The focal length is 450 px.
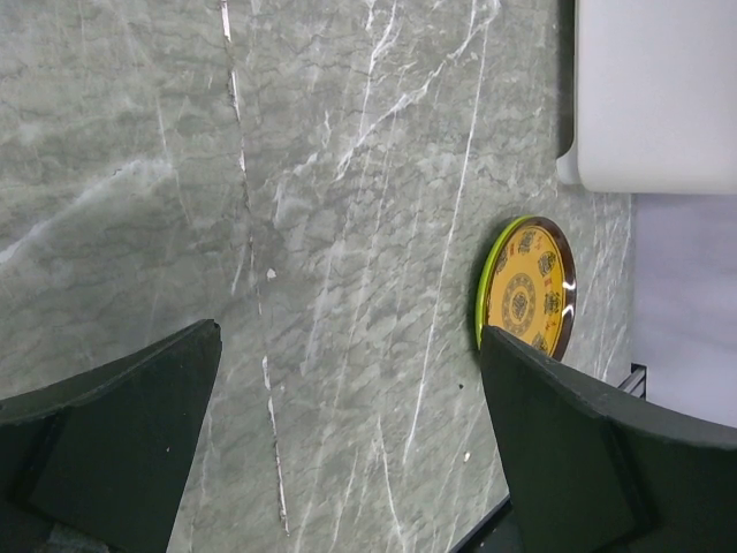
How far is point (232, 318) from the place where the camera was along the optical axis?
217 mm

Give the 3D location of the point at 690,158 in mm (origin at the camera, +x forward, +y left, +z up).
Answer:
(348, -252, 94)

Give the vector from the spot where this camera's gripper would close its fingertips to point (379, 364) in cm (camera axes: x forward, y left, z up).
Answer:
(14.1, -1.4, -3.7)

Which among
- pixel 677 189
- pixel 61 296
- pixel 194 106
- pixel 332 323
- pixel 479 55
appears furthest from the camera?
pixel 677 189

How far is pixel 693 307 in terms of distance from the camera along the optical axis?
64.2cm

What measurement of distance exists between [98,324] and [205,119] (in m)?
0.10

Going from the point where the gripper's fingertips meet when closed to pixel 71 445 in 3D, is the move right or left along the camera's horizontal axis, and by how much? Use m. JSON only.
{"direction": "left", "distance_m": 0.044}

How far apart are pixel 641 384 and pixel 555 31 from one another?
55.4 cm

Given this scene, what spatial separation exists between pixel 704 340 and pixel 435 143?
0.58 m

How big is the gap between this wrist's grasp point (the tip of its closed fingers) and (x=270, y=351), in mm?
97

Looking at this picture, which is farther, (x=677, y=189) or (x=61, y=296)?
(x=677, y=189)

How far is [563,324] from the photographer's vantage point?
43.2 cm

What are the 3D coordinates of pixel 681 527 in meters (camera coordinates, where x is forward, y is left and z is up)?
(0.058, -0.041, -0.032)

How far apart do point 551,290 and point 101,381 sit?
1.321 feet

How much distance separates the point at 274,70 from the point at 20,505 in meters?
0.21

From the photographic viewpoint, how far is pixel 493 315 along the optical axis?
363 millimetres

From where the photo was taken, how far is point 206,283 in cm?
20.6

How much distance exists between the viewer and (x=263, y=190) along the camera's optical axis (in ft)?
0.73

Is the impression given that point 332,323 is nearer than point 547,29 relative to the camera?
Yes

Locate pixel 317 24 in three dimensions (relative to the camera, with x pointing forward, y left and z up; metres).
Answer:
(0.235, 0.026, 0.134)

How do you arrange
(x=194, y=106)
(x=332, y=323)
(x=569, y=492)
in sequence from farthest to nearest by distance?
(x=332, y=323) > (x=194, y=106) > (x=569, y=492)

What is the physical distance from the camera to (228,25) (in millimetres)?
203

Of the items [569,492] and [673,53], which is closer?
[569,492]

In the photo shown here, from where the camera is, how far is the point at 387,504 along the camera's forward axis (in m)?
0.31

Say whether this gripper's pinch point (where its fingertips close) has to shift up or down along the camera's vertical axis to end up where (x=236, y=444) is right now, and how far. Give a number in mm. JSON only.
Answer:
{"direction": "down", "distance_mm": 65}

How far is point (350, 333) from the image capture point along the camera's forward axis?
10.65 inches

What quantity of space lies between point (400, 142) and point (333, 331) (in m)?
0.13
